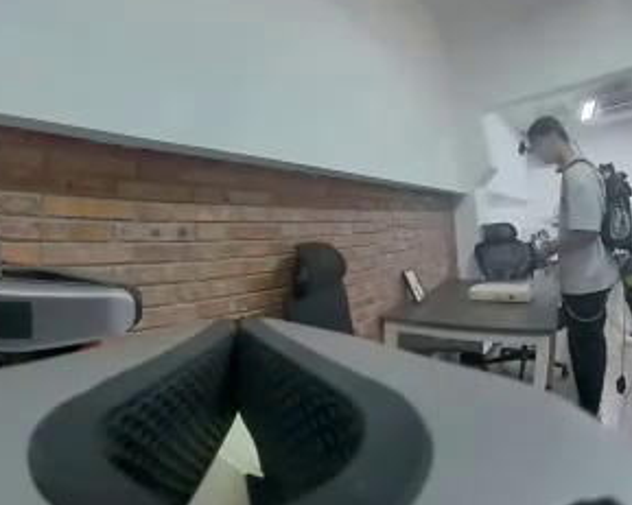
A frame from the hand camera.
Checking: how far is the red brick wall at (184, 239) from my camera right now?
~36 inches.
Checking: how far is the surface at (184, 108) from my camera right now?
~29 inches.
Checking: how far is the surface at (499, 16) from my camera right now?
~91 inches.
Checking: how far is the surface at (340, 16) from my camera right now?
~52 inches.
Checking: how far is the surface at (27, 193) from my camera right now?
~22 inches.
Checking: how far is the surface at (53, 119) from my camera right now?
~19 inches.
